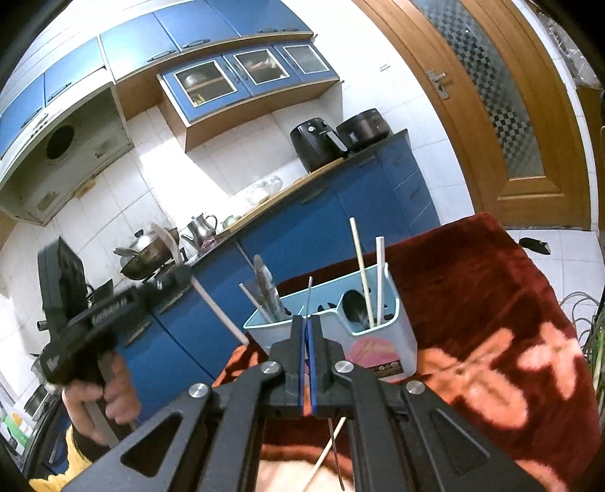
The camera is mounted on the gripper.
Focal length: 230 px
The camera sees point 328,272 at a depth of 0.564 m.
The camera sees point 259,97 at a depth of 0.973 m.
The camera sees point 315,401 at a depth of 0.068 m.
The camera sees point 236,274 at a depth of 0.773 m.
